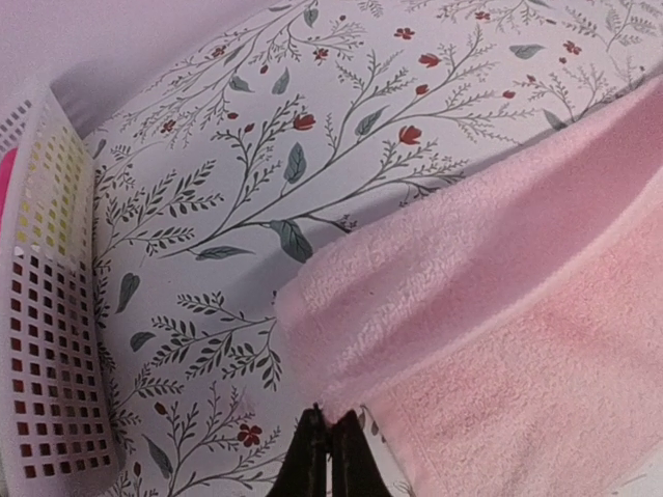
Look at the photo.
<question>How far back from point (405, 184) is point (101, 64) along the optical axis in cm?</question>
<answer>7.3</answer>
<question>Quick one: depth of point (522, 299) in cm?</question>
<answer>15.6</answer>
<question>How far is point (362, 313) from point (405, 184) in cm?</question>
<answer>8.1</answer>
